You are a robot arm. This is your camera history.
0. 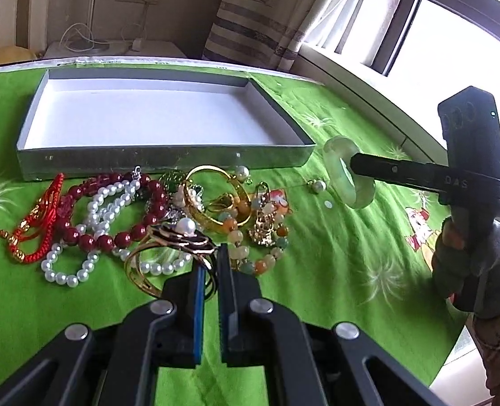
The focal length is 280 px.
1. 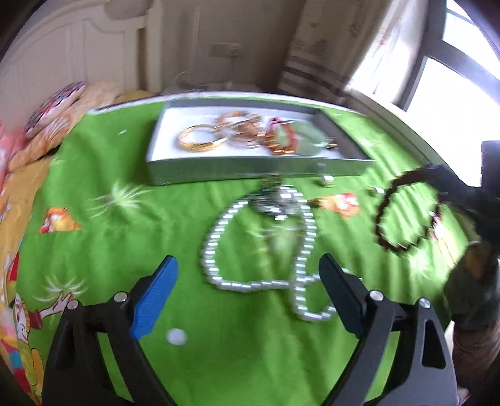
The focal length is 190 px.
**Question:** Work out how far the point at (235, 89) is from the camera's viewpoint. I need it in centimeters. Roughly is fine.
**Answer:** I'd say 84 centimetres.

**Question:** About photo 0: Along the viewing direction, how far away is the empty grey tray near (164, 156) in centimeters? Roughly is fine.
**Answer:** Depth: 21 centimetres.

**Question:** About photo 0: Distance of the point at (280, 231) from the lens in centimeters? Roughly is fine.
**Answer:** The depth is 22 centimetres.

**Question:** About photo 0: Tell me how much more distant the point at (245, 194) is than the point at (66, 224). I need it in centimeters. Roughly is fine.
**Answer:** Estimated 8 centimetres.

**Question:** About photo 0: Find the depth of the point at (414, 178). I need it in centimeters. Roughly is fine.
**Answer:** The camera is 20 centimetres from the point at (414, 178).

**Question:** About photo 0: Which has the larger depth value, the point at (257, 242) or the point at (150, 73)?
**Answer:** Probably the point at (150, 73).

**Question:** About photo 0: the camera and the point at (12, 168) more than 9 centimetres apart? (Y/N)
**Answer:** Y

